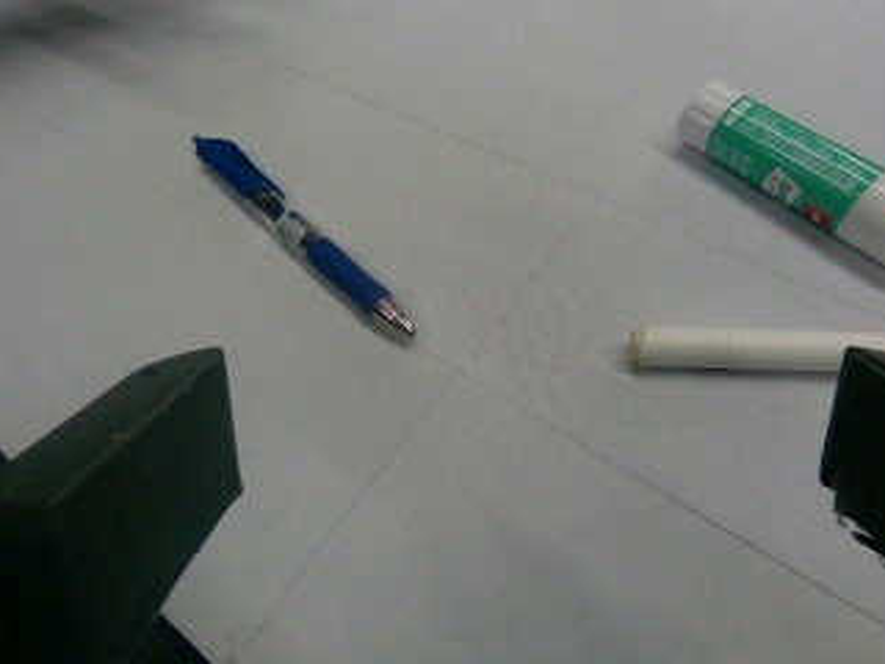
Input: Let me know the depth of the blue ballpoint pen at pixel (302, 239). (Unit: millimetres)
Output: 227 mm
Input: Before I go further, how long is the green label at pixel (814, 170) (millimetres)?
Output: 55 mm
